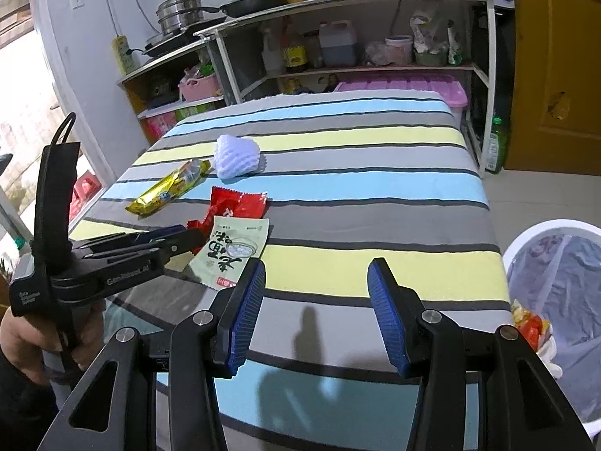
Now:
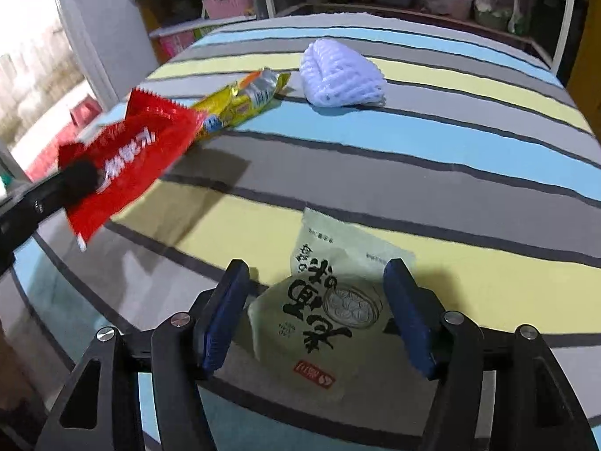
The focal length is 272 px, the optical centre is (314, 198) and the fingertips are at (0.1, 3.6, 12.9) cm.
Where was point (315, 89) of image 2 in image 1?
[217, 169]
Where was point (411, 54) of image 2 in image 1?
[302, 125]
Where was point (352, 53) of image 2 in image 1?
[238, 140]
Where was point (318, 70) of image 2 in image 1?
[217, 156]
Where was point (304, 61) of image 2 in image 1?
[215, 150]
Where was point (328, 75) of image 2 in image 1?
[220, 160]
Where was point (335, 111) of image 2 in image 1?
[232, 180]
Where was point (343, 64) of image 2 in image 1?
[228, 151]
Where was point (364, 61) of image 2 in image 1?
[247, 143]
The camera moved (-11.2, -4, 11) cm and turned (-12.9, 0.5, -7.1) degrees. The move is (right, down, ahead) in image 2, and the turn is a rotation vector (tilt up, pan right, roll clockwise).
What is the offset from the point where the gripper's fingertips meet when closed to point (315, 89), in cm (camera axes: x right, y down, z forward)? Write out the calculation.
Match in image 1: (217, 169)
Lens distortion: small
With the camera's turn undone = (217, 169) rotated by (12.9, -0.5, 7.1) degrees = (217, 91)
Parallax in x = 217 − 315 = -98 px
Pixels from centre = 217 − 314 = -97 px
Depth = (focal length × move right − pixels from centre × move ahead) / parallax = (272 × (-11.2) − (-97) × 11) / (-98) = (-3046.4 − (-1067)) / (-98) = -1979.4 / (-98) = 20.2 cm
Right of the camera ≈ 0.1 cm
Down from the camera ≈ -8.5 cm
Offset = (right, down, depth) − fingertips = (0.1, -8.5, 20.2) − (0.1, 3.6, 12.9) = (0.0, -12.1, 7.3) cm
Would the fingertips close on that exact spot? no
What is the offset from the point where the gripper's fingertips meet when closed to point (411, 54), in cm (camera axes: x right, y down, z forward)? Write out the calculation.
Match in image 1: (302, 125)
Lens distortion: too large to triangulate
Depth by eye ≈ 26.2 cm
Right of the camera ≈ 10.9 cm
Down from the camera ≈ -16.1 cm
Offset = (right, down, depth) − fingertips = (10.9, -16.1, 26.2) − (0.1, 3.6, 12.9) = (10.8, -19.7, 13.3) cm
Would the fingertips close on that exact spot? no
